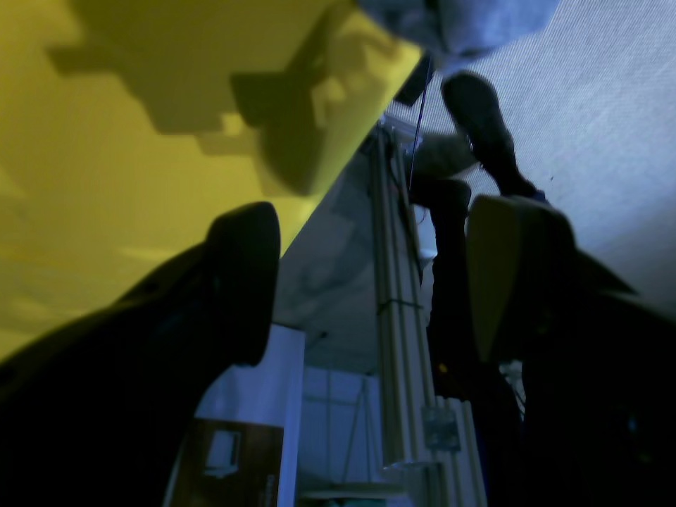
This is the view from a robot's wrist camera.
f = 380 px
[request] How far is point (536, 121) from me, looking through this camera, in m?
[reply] 0.995
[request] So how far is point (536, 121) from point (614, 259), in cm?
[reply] 78.8
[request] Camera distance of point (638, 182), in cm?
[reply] 112.6
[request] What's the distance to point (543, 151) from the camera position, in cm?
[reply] 106.1
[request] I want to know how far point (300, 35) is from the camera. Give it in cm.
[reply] 16.8
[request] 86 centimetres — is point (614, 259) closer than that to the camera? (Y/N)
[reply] N
